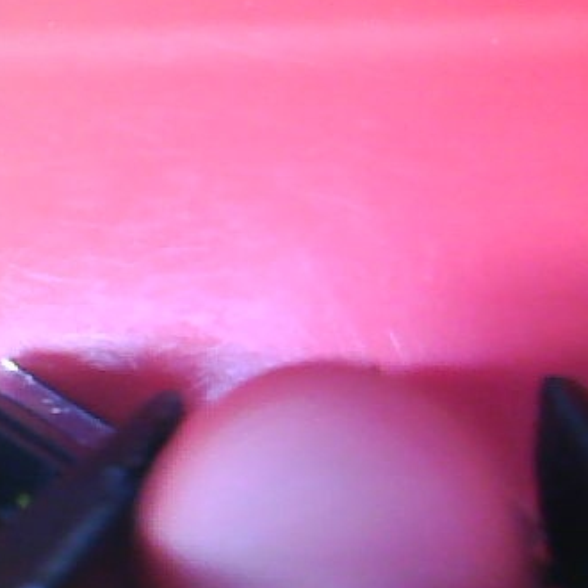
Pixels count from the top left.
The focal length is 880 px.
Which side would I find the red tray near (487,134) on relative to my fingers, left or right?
Right, judging by the image.
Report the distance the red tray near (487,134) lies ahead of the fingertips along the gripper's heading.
0.066 metres in the pointing direction.
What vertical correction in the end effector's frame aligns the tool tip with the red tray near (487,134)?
Go 0.026 metres up.
